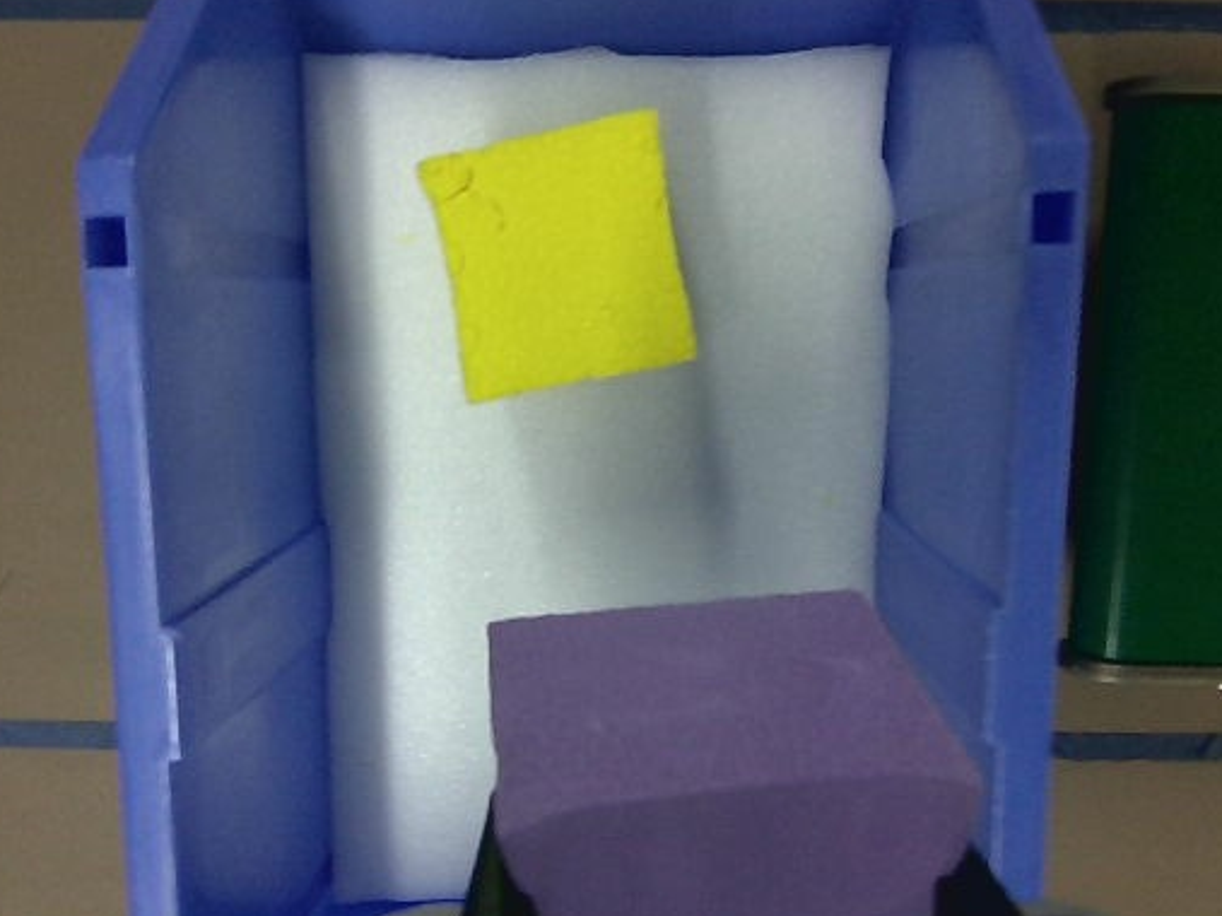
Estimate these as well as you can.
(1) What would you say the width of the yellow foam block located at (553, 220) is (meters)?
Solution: approximately 0.053 meters
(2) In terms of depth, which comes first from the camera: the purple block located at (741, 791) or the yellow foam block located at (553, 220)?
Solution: the purple block
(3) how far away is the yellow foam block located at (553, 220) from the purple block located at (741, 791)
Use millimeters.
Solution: approximately 169 millimeters
